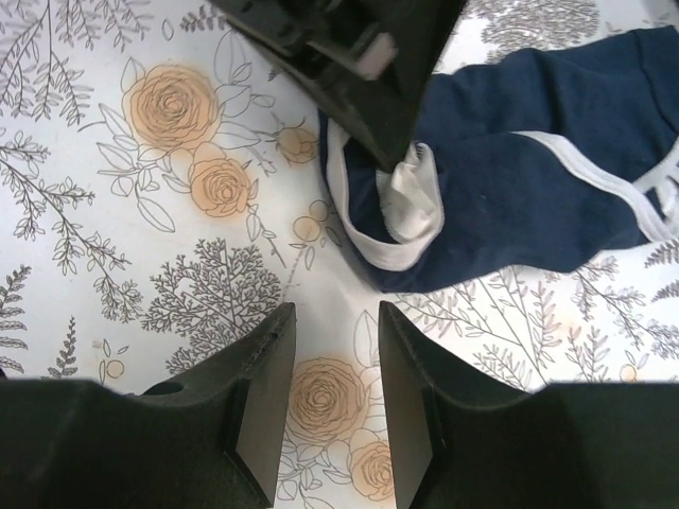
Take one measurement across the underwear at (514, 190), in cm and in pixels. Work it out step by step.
True span ≈ 9.5 cm
Opposite edges: (493, 64), (528, 266)
Span in the image = √((528 − 493)² + (266 − 64)²) = 205 px
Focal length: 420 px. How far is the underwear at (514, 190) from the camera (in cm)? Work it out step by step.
Distance = focal length × true span ÷ span in the image = 420 × 9.5 ÷ 205 = 19.5 cm
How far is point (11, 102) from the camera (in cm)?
17.6
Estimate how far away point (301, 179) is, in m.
0.190
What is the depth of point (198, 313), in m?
0.181
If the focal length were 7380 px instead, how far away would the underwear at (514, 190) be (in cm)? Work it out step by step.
Distance = focal length × true span ÷ span in the image = 7380 × 9.5 ÷ 205 = 342.0 cm
